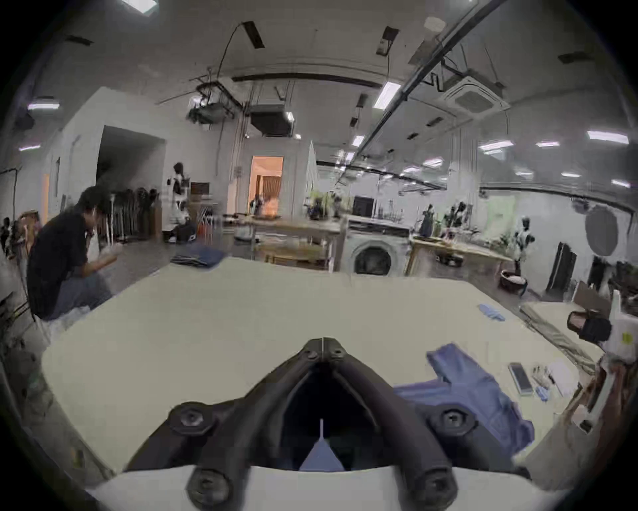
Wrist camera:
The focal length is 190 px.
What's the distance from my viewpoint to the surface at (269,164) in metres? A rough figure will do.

5.9 m.

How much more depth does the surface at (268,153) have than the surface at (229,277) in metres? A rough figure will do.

4.9 m.

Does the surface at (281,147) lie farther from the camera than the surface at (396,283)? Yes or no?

Yes.

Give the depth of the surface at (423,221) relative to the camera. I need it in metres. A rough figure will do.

2.1 m.

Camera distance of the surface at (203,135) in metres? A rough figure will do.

4.3 m.

